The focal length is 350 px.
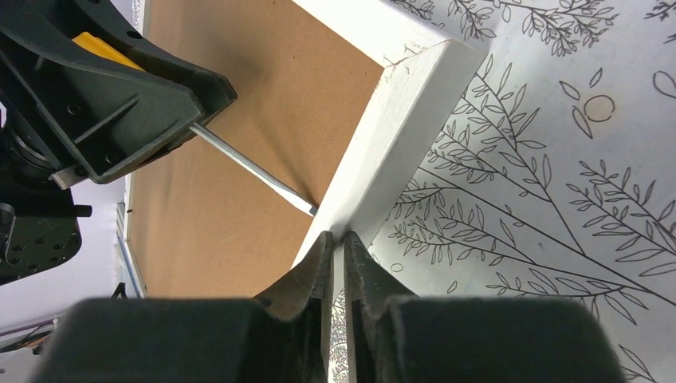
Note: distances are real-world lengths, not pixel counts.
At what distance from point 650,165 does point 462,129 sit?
2.16 inches

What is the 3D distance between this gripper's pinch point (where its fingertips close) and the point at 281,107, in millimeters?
75

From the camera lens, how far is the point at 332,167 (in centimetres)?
15.7

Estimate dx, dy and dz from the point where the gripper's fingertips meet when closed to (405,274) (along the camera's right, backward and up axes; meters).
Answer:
(0.029, -0.004, -0.017)

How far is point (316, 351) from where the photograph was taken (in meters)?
0.067

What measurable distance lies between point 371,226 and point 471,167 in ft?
0.167

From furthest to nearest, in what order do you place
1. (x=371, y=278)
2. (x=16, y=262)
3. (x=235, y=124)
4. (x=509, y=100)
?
(x=16, y=262)
(x=235, y=124)
(x=509, y=100)
(x=371, y=278)

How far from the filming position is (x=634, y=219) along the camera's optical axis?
0.304 ft

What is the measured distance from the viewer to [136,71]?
161 mm

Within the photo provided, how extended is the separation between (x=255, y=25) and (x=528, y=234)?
0.165 m

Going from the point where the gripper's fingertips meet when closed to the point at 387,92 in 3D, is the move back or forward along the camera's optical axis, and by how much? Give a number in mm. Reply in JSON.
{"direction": "back", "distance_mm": 30}

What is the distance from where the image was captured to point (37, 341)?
69.2 cm

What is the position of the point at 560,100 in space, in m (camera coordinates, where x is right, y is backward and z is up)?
(0.066, -0.103, 0.028)

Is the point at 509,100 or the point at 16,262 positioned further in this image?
the point at 16,262

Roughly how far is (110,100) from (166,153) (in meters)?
0.046

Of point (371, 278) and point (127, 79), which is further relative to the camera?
point (127, 79)

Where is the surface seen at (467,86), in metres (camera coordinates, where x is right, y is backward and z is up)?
(0.046, -0.124, 0.039)

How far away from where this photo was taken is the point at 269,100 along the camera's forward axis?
18.3 cm

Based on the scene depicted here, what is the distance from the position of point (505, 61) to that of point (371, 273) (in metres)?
0.083

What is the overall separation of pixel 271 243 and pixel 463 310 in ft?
0.599

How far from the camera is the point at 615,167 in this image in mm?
95

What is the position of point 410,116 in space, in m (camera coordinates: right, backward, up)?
(0.024, -0.118, 0.027)

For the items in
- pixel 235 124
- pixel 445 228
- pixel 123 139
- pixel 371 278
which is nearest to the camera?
pixel 371 278

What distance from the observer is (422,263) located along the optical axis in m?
0.146

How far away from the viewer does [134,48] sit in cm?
18.3

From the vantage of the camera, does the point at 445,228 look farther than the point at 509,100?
Yes

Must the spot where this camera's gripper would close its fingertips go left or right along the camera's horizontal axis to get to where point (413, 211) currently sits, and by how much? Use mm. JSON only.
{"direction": "right", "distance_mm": 31}
